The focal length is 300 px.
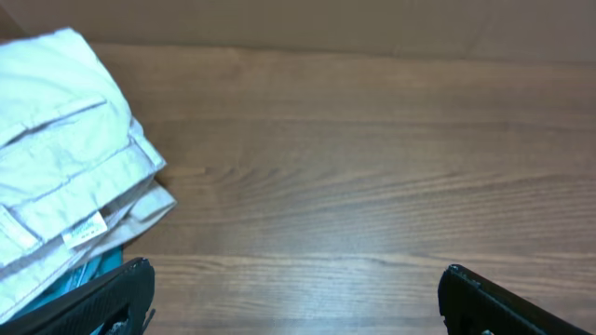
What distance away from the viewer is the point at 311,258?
0.372 metres

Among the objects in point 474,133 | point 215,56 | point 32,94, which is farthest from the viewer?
point 215,56

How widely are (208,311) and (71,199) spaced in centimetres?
18.2

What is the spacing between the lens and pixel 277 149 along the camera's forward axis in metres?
0.448

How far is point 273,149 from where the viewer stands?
1.469 feet

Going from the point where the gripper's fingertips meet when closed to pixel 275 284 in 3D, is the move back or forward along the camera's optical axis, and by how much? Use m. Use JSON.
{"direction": "forward", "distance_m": 0.258}

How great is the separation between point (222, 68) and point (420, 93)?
349 mm

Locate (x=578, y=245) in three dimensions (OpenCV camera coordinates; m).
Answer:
(0.377, 0.104, 0.404)

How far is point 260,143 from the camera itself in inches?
17.75

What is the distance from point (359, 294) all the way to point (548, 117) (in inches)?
18.24

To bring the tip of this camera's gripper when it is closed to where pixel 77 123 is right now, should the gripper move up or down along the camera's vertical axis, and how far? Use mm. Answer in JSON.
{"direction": "up", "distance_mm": 82}

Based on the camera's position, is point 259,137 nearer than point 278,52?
Yes

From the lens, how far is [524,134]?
497 mm

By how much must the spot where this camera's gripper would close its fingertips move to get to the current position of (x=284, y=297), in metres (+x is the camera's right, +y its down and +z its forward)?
(-0.017, 0.115, 0.252)

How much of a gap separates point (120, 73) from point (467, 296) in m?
0.581

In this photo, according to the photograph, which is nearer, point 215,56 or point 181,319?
point 181,319

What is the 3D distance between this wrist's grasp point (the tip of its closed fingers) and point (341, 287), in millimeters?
287

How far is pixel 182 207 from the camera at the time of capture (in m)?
0.392

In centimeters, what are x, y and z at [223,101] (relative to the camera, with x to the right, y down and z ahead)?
(-12.2, -10.7, 48.7)

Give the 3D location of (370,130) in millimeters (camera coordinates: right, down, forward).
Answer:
(111, -59, 478)

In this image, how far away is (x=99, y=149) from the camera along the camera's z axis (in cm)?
32.1

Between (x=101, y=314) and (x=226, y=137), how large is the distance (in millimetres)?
395

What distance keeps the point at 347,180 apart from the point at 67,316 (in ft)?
1.272

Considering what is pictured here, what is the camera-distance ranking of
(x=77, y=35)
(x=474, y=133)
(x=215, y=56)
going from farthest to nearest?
(x=215, y=56) → (x=474, y=133) → (x=77, y=35)

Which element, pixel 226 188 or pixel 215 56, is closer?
pixel 226 188

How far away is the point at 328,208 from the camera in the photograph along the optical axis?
1.333ft

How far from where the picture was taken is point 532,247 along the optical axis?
0.399m
